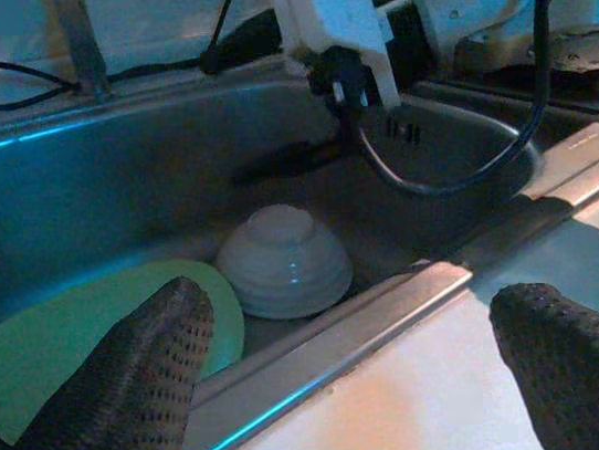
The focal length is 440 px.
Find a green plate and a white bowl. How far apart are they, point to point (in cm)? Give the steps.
Green plate: at (34, 351), depth ≈ 39.0 cm
White bowl: at (287, 268), depth ≈ 44.5 cm
Difference across the image ≈ 23.3 cm
Depth difference = 44.5 - 39.0 = 5.5 cm
Distance = √(difference across the image² + depth difference²) = √(23.3² + 5.5²) = 23.9 cm
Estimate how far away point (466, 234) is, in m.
0.22
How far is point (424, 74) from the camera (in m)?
0.24
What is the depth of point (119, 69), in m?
0.48
